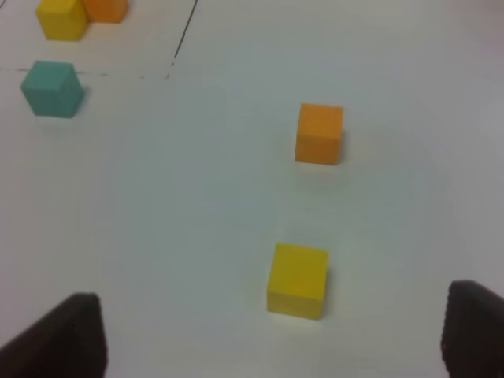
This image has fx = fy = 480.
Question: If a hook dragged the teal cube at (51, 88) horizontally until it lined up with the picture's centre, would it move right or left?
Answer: Right

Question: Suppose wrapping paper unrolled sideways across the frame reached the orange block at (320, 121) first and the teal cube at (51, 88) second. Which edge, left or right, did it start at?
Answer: Right

